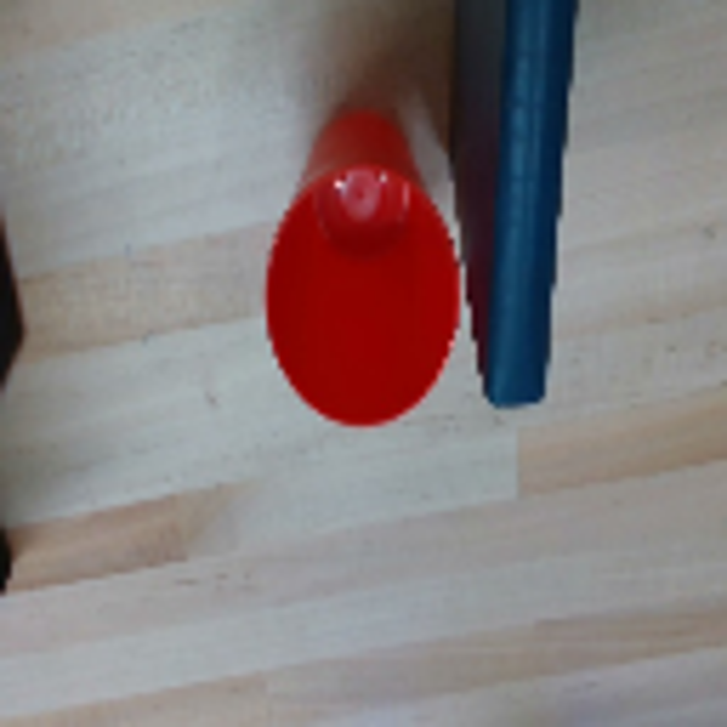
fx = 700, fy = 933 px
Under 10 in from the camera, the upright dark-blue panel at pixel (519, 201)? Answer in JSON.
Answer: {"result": true}
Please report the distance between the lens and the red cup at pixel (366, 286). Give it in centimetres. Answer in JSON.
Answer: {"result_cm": 32.7}
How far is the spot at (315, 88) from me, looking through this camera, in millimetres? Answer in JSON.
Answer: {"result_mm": 320}
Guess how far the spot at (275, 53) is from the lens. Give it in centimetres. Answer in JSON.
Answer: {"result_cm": 31.4}
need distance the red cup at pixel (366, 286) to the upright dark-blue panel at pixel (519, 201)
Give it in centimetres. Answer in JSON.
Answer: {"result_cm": 14.1}
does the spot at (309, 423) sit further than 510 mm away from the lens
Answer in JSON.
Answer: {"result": false}
